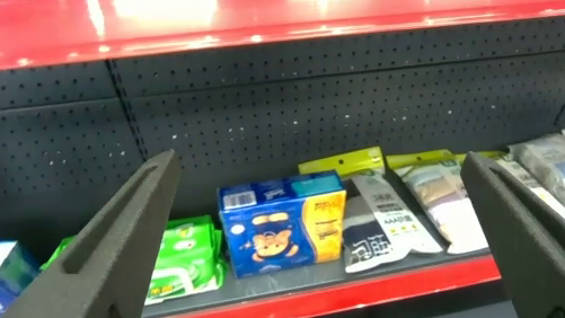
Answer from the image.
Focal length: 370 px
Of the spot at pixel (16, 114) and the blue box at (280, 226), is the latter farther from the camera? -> No.
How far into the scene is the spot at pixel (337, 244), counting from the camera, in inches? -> 20.7 inches.
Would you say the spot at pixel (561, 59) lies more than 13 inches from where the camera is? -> Yes.
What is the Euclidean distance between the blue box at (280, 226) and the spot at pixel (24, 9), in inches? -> 13.4 inches.
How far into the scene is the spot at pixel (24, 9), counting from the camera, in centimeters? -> 23.0 centimeters.
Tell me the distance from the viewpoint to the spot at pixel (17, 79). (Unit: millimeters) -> 530 millimeters.
